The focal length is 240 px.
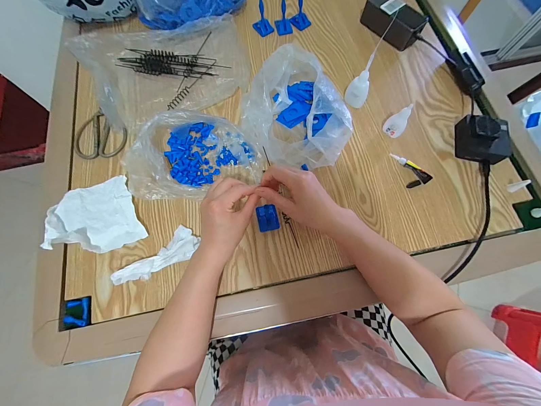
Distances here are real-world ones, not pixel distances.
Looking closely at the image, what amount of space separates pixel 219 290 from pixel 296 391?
0.169 metres

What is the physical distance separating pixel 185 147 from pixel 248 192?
0.649 feet

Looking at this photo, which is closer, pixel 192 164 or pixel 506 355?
pixel 506 355

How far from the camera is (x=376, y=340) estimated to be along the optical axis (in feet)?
1.642

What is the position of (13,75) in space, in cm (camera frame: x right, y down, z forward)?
(-98.5, -48.7, 90.1)

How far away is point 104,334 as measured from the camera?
19.85 inches

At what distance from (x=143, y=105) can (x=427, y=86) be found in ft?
1.950

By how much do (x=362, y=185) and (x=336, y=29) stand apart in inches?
15.35

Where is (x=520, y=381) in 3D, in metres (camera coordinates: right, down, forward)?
(0.225, 0.160, 0.212)

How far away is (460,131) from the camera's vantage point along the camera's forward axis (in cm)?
44.1

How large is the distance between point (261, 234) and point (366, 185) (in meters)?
0.209

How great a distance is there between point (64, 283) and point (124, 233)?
0.115 m

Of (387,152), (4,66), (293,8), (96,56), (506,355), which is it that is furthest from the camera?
(4,66)

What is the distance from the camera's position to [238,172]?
0.434m

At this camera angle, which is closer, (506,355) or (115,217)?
(506,355)

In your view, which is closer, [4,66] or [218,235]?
[218,235]

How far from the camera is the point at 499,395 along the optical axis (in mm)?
206

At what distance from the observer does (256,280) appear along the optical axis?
0.376 metres

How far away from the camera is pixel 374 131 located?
46.1 cm

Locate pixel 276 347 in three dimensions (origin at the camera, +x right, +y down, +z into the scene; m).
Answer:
(0.012, 0.280, 0.458)

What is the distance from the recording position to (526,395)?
199mm

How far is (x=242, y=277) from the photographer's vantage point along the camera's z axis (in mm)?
377

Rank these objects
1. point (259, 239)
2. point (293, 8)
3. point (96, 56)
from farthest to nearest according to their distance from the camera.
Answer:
point (293, 8) → point (96, 56) → point (259, 239)
